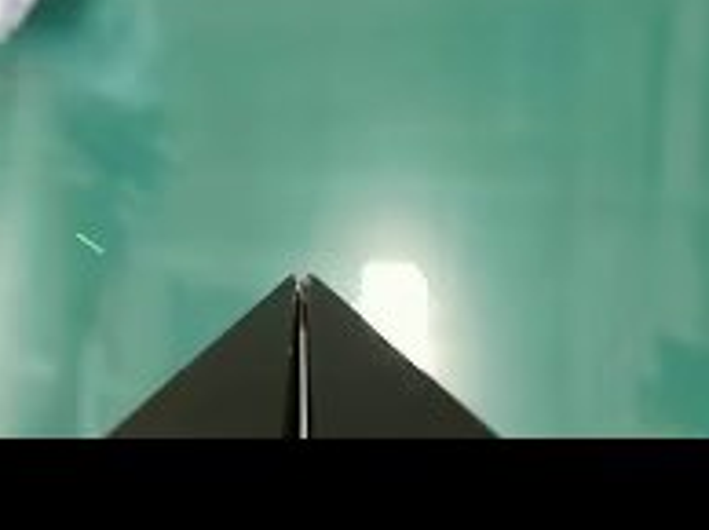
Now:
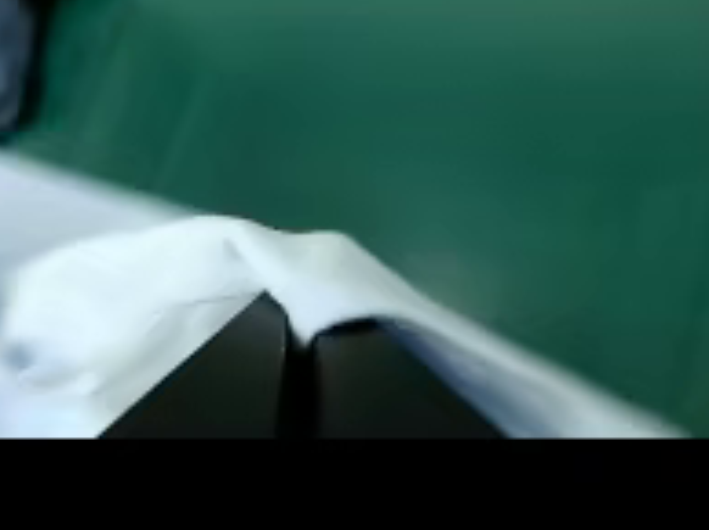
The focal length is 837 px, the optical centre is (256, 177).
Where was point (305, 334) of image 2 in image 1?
moved
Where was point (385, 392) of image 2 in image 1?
on the gripper
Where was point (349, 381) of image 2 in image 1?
on the gripper
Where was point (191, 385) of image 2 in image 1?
on the gripper
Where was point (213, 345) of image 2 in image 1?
on the gripper
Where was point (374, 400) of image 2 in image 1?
on the gripper
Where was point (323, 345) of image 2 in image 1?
on the gripper
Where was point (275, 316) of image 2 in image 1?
on the gripper
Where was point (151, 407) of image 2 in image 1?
on the gripper
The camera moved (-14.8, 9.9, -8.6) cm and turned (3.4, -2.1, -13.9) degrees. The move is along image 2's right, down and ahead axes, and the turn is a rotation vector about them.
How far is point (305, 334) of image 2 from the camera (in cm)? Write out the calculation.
Match in image 1: it moved, so can't triangulate
Depth ≈ 13.8 cm
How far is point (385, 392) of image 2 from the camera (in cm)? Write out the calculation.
Match in image 1: it moves with the camera, so can't triangulate
Depth ≈ 11.4 cm
